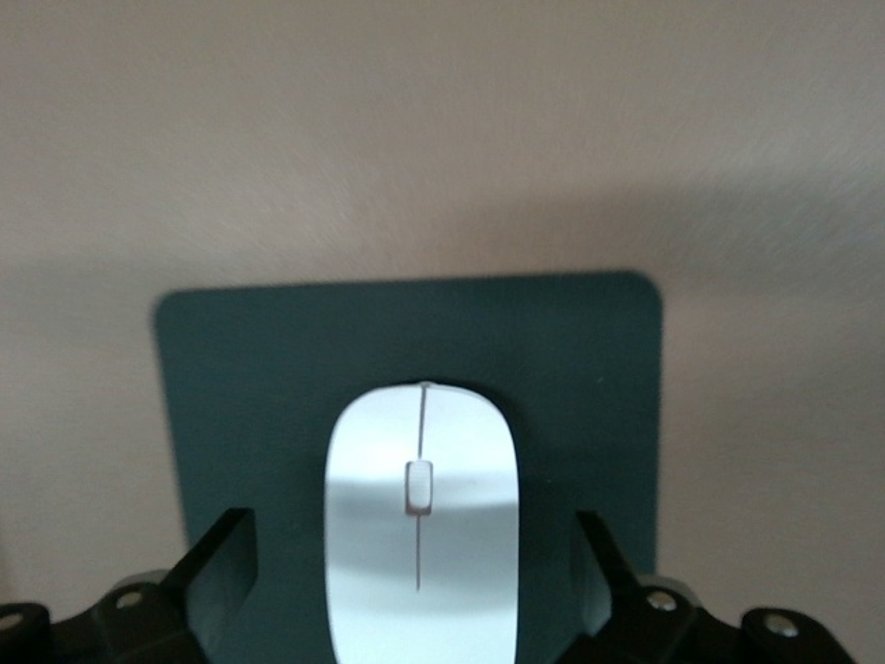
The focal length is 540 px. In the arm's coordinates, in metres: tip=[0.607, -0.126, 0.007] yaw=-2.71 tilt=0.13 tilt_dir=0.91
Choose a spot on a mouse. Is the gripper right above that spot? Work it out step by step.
Mouse: at (422, 476)
Where the gripper would land: (413, 540)
Error right in the image ≈ 0.005 m
Error up in the image ≈ 0.025 m
Image right, in the arm's axes = (cos(yaw), sin(yaw)) = (cos(-2.71), sin(-2.71)) = (-0.908, -0.418)
Image up, in the arm's axes = (-sin(yaw), cos(yaw)) = (0.418, -0.908)
Move = error right × image right + error up × image up = 0.005 × (-0.908, -0.418) + 0.025 × (0.418, -0.908) = (0.006, -0.025) m
Goal = tip + move = (0.607, -0.126) + (0.006, -0.025) = (0.613, -0.151) m
Distance to move = √(0.006² + (-0.025)²) = 0.026 m
Lined up (within 0.02 m)? 0.026 ≥ 0.02, so no
